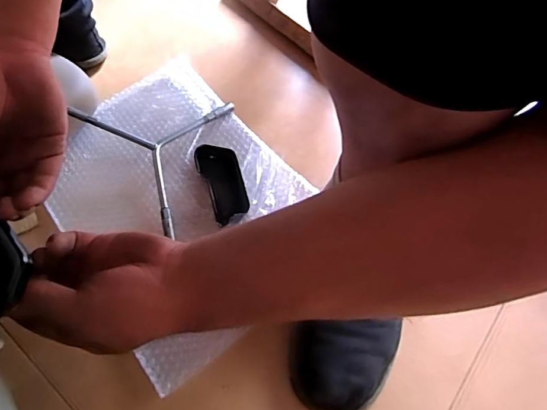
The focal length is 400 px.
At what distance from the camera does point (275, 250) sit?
261mm

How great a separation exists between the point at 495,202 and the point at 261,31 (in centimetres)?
57.9

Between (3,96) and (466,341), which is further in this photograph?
(466,341)

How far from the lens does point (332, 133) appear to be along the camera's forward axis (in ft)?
1.94

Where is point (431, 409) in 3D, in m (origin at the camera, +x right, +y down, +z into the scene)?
(0.159, 0.209, 0.449)

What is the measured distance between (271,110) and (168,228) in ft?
0.81

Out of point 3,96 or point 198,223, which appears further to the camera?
point 198,223

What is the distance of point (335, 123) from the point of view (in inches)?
23.51

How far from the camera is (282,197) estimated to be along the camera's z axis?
1.693ft

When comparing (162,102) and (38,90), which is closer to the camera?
(38,90)

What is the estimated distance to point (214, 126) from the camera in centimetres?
57.1

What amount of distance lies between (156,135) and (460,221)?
462 millimetres

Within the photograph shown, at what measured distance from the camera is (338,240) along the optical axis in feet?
0.78

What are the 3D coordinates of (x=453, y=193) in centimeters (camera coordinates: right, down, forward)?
(8.5, -0.6, 20.3)

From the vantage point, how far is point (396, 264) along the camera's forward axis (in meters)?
0.21

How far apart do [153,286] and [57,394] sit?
0.26m

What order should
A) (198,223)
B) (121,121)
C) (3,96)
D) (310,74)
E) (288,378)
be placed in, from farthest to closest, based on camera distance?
1. (310,74)
2. (121,121)
3. (198,223)
4. (288,378)
5. (3,96)

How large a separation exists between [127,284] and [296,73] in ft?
1.58

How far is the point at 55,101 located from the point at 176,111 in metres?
0.29

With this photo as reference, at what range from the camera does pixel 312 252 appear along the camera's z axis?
24.5 centimetres

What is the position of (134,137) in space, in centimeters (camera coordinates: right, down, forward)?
(-20.6, -10.1, 56.4)

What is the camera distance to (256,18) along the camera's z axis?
673 mm

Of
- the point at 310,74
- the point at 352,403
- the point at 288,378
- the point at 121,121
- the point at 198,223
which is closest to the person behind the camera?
the point at 352,403
